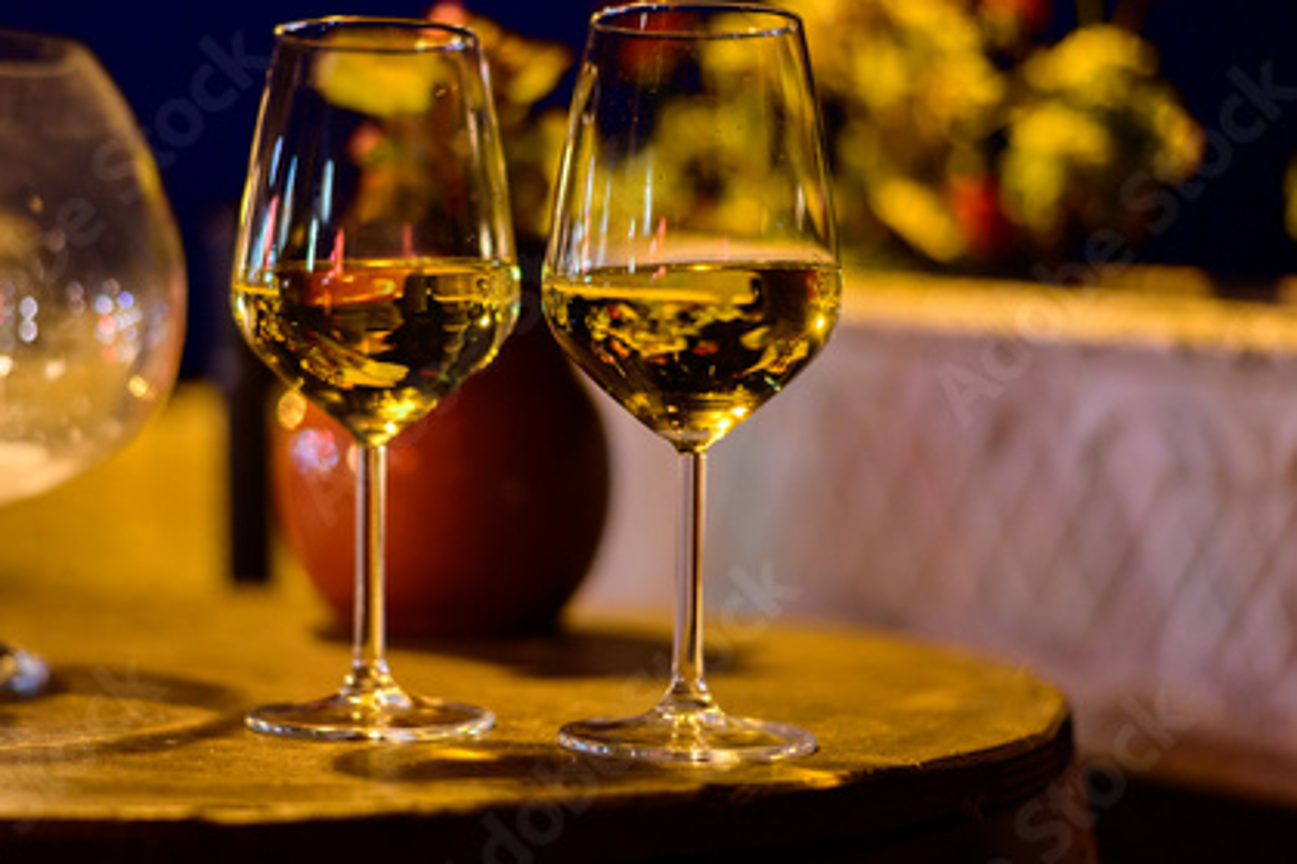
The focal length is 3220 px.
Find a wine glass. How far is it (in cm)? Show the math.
Location: (694, 280)
Endpoints: (688, 757), (694, 1)
Size in pixels = sqrt((694 - 688)^2 + (757 - 1)^2) = 756 px
Physical size: about 21.0 cm
Distance = focal length * physical size / size in pixels = 3220 * 21.0 / 756 = 89.4 cm
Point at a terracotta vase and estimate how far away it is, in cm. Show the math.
Location: (459, 497)
Endpoints: (289, 543), (608, 456)
Size in pixels = sqrt((608 - 289)^2 + (543 - 456)^2) = 331 px
Physical size: about 11.4 cm
Distance = focal length * physical size / size in pixels = 3220 * 11.4 / 331 = 110.9 cm
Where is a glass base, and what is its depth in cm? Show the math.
Location: (688, 738)
Endpoints: (561, 735), (815, 741)
Size in pixels = sqrt((815 - 561)^2 + (741 - 735)^2) = 254 px
Physical size: about 7.1 cm
Distance = focal length * physical size / size in pixels = 3220 * 7.1 / 254 = 90.0 cm
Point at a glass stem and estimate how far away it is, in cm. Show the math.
Location: (691, 596)
Endpoints: (688, 710), (694, 453)
Size in pixels = sqrt((694 - 688)^2 + (710 - 453)^2) = 257 px
Physical size: about 7.3 cm
Distance = focal length * physical size / size in pixels = 3220 * 7.3 / 257 = 91.5 cm
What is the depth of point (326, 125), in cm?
92.4
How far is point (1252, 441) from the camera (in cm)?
156.3
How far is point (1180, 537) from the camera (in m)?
1.61
